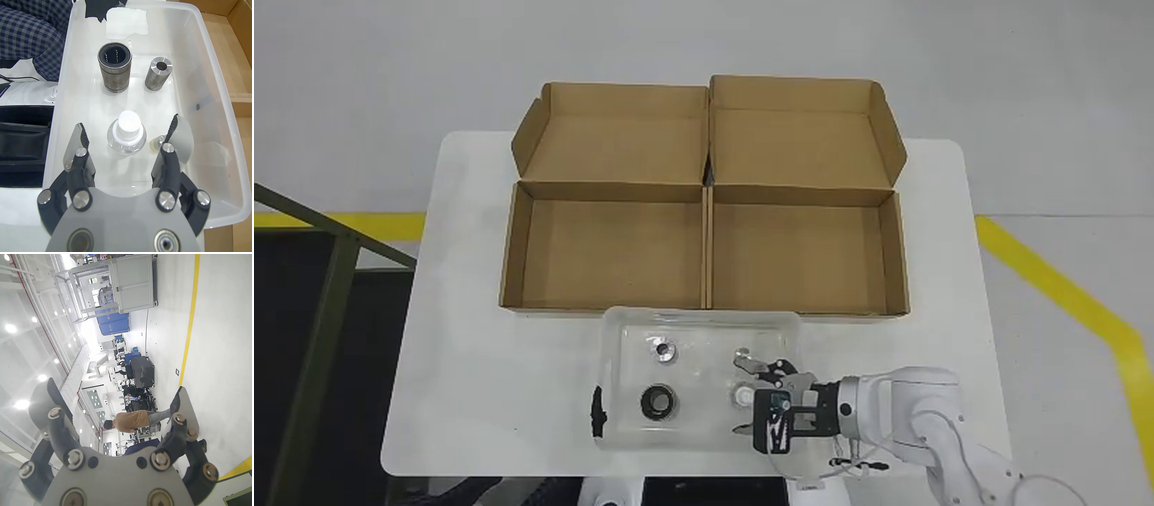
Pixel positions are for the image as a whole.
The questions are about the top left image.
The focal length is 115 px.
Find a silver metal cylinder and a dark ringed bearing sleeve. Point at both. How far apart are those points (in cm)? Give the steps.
Silver metal cylinder: at (159, 74), depth ≈ 18.5 cm
Dark ringed bearing sleeve: at (114, 68), depth ≈ 16.3 cm
Difference in the image plane ≈ 7.1 cm
Depth difference = 18.5 - 16.3 = 2.2 cm
Straight-line distance = √(difference in the image plane² + depth difference²) = √(7.1² + 2.2²) = 7.4 cm
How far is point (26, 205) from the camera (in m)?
0.356
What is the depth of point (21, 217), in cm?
34.4
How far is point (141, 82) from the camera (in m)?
0.240
